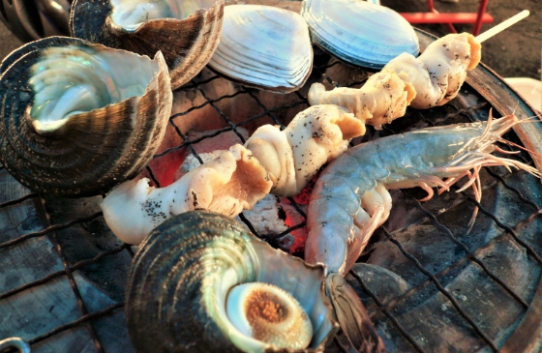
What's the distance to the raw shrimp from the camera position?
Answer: 0.307 m
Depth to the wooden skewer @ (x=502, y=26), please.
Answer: 0.409 m
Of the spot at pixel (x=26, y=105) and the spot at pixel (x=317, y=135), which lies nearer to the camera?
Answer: the spot at pixel (x=26, y=105)
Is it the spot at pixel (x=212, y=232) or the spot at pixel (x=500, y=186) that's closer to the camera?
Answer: the spot at pixel (x=212, y=232)
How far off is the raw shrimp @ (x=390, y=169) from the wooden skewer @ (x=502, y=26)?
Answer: 0.159 m
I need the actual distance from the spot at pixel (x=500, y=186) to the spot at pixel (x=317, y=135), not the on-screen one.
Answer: 0.090 m
